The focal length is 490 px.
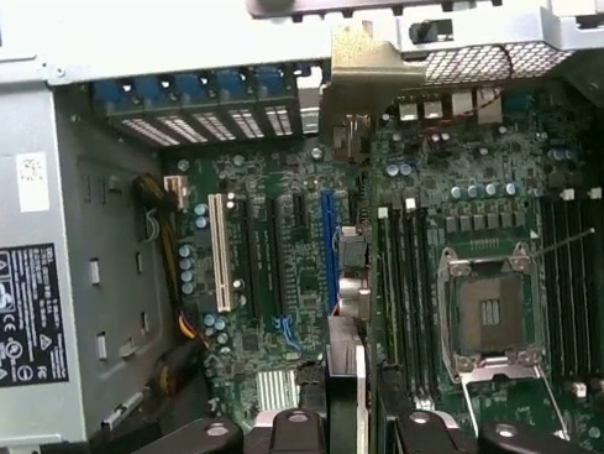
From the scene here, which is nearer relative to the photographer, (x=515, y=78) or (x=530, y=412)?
(x=515, y=78)

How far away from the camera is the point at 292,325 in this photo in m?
0.36

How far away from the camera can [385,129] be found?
36.5cm

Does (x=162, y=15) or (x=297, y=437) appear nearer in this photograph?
(x=297, y=437)

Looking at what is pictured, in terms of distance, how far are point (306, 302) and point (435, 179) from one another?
133 millimetres

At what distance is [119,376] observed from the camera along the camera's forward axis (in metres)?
0.27

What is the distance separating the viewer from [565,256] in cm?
35.6

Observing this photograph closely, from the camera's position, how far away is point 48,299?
0.740 ft

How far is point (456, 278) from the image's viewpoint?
0.36m

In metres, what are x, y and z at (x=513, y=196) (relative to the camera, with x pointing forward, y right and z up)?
(0.360, 0.159, 0.023)

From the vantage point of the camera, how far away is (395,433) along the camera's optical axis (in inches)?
4.31

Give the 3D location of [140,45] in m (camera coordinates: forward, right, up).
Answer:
(0.220, -0.072, 0.081)

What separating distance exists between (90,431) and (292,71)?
0.20 m

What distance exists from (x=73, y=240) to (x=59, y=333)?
0.04 meters

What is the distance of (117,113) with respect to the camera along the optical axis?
263 millimetres

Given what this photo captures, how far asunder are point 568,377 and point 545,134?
183mm

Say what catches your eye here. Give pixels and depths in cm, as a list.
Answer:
- gpu [347, 400]: 13.6 cm
